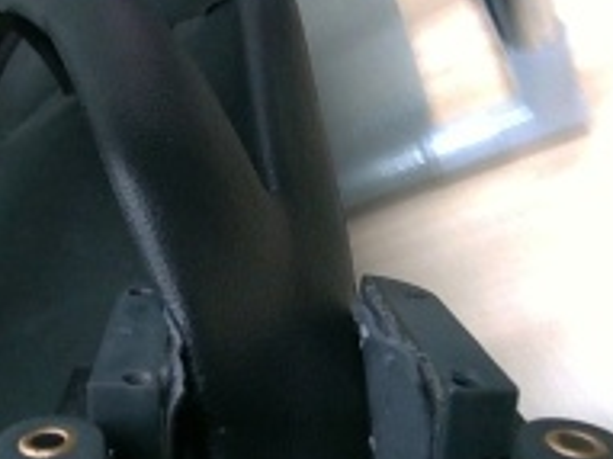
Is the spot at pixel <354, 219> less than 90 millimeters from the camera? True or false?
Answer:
False
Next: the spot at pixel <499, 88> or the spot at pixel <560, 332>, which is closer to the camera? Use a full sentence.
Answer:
Measured from the camera, the closer of the spot at pixel <499, 88> and the spot at pixel <560, 332> is the spot at pixel <560, 332>.
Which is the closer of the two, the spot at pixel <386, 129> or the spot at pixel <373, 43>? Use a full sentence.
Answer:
Comparing how far the spot at pixel <386, 129> and the spot at pixel <373, 43> are from the camera, the nearer is the spot at pixel <386, 129>.
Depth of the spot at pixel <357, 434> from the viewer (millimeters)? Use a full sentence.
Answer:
Measured from the camera, the spot at pixel <357, 434> is 90 millimeters away.
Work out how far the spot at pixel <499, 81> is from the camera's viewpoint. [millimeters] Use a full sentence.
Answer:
From where the picture was taken, the spot at pixel <499, 81> is about 187 millimeters away.
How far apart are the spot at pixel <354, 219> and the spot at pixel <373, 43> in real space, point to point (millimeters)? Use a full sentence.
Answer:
Measured in 3D, the distance from the spot at pixel <354, 219> to the spot at pixel <373, 43> is 66 millimeters.
